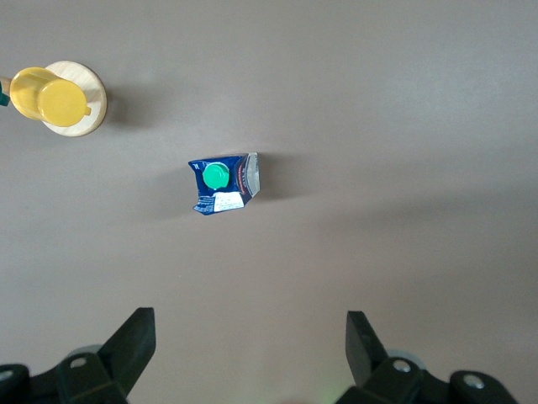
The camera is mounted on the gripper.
> The yellow cup at column 48, row 95 is the target. How far do I shift sideways and vertically to align? Measure in centimetres. A rough figure will do.
29 centimetres left; 19 centimetres up
> How much further along its pointing direction must the tool tip go to reach the level of the yellow cup at column 48, row 95? Measure in centimetres. A rough figure will do.
29 centimetres
